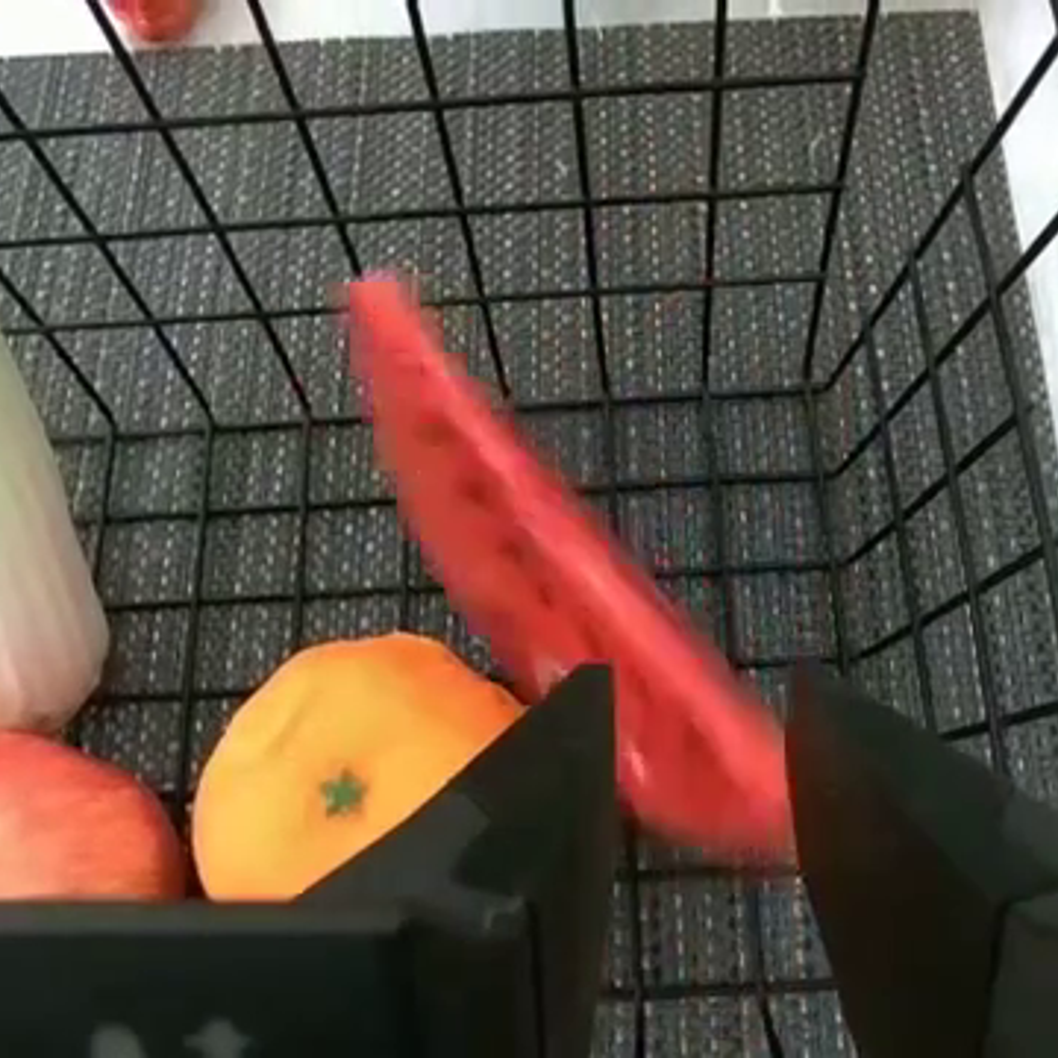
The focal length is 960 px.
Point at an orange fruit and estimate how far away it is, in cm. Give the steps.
Position in the image: (368, 718)
Endpoints: (202, 878), (446, 648)
Size in pixels = sqrt((446 - 202)^2 + (878 - 648)^2) = 335 px
Actual size ≈ 6.6 cm
Distance = focal length * actual size / size in pixels = 960 * 6.6 / 335 = 18.9 cm
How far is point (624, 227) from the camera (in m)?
0.287
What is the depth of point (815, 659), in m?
0.248
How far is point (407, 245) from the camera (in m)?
0.287
